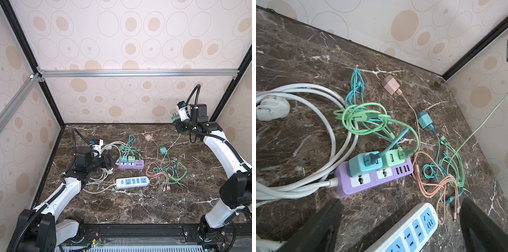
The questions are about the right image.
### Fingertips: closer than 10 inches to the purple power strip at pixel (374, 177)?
yes

